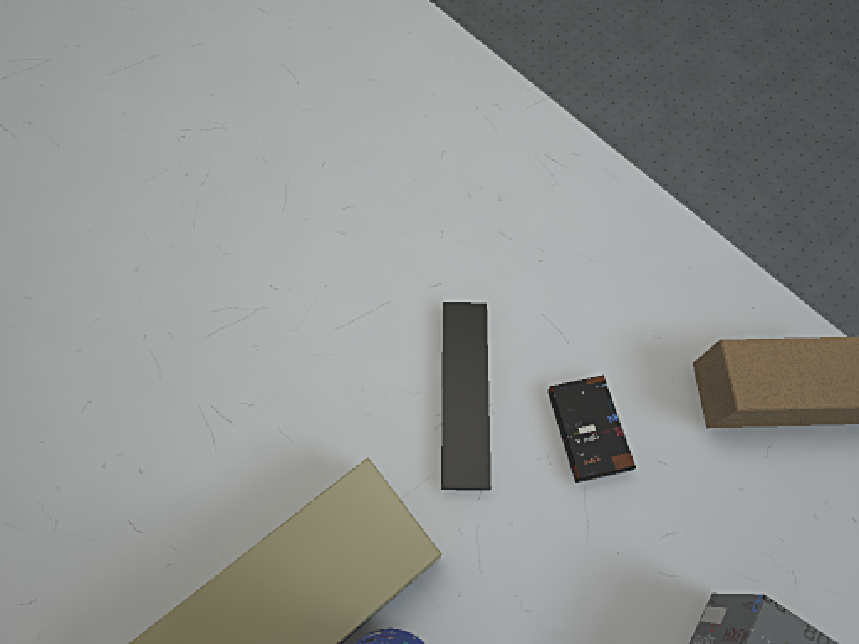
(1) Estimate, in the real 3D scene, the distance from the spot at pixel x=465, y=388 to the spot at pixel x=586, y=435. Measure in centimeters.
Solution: 7.4 centimetres.
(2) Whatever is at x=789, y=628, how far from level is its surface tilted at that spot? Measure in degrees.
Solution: 0 deg.
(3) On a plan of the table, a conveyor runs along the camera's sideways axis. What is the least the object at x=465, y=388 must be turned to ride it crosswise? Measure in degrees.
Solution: 0 deg.
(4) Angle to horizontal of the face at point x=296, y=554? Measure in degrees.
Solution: 0 deg.
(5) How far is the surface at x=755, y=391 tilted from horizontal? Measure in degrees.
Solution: 0 deg.
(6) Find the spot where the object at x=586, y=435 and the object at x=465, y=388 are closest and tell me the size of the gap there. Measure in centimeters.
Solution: 3.6 centimetres.
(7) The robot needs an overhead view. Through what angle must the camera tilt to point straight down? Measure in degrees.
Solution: 24 deg.
